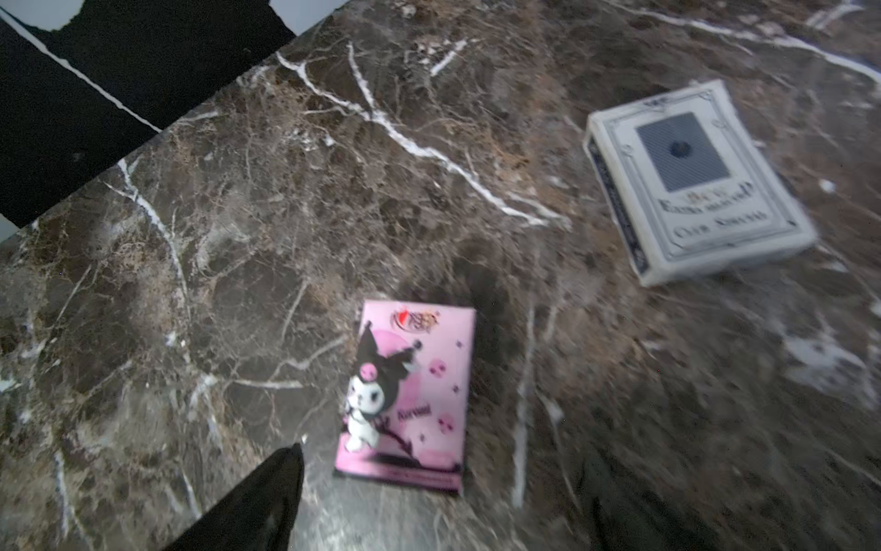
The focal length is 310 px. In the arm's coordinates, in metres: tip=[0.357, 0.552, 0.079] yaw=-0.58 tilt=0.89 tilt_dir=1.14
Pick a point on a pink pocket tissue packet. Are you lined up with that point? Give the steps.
Pink pocket tissue packet: pixel (410, 395)
Where the gripper would land if lowered straight down: (451, 452)
Offset right in the picture ≈ -0.017 m
Offset up in the picture ≈ 0.020 m
Picture right, in the arm's axes = (cos(yaw), sin(yaw)) = (cos(-0.58), sin(-0.58)) = (0.836, -0.548)
Picture up, in the arm's axes = (-sin(yaw), cos(yaw)) = (0.548, 0.836)
Move = offset right × picture right + offset up × picture up = -0.017 × (0.836, -0.548) + 0.020 × (0.548, 0.836) = (-0.003, 0.026) m
Target = tip + move = (0.357, 0.552) + (-0.003, 0.026) = (0.354, 0.578) m
Distance to move = √((-0.003)² + 0.026²) = 0.026 m
Lined up (within 0.02 m)? 0.026 ≥ 0.02, so no
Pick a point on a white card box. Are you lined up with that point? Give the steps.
White card box: pixel (696, 181)
Where the gripper would land if lowered straight down: (451, 452)
Offset right in the picture ≈ 0.118 m
Offset up in the picture ≈ 0.108 m
Picture right, in the arm's axes = (cos(yaw), sin(yaw)) = (cos(-0.58), sin(-0.58)) = (0.836, -0.548)
Picture up, in the arm's axes = (-sin(yaw), cos(yaw)) = (0.548, 0.836)
Move = offset right × picture right + offset up × picture up = 0.118 × (0.836, -0.548) + 0.108 × (0.548, 0.836) = (0.158, 0.026) m
Target = tip + move = (0.357, 0.552) + (0.158, 0.026) = (0.515, 0.578) m
Distance to move = √(0.158² + 0.026²) = 0.160 m
Lined up (within 0.02 m)? 0.160 ≥ 0.02, so no
